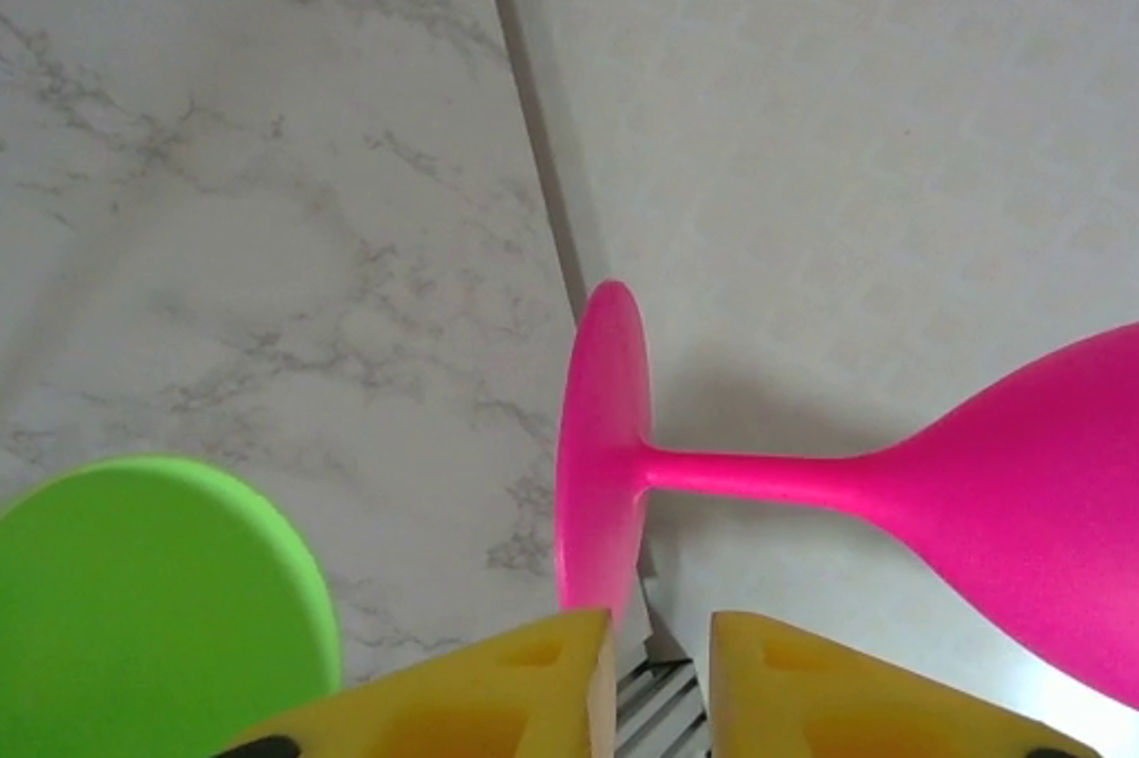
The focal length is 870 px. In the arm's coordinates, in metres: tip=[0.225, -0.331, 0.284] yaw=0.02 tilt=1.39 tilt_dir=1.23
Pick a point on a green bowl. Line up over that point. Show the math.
Green bowl: pixel (140, 608)
Where the gripper would land: left of the image
Offset right in the image ≈ 0.014 m
Offset up in the image ≈ 0.033 m
Image right, in the arm's axes = (cos(yaw), sin(yaw)) = (cos(0.02), sin(0.02)) = (1.000, 0.020)
Image up, in the arm's axes = (-sin(yaw), cos(yaw)) = (-0.020, 1.000)
Move = offset right · image right + offset up · image up = 0.014 · (1.000, 0.020) + 0.033 · (-0.020, 1.000) = (0.013, 0.033) m
Target = tip + move = (0.225, -0.331) + (0.013, 0.033) = (0.238, -0.298) m
Length of the move = √(0.013² + 0.033²) = 0.035 m
Already lined up (within 0.02 m)? 0.035 ≥ 0.02, so no
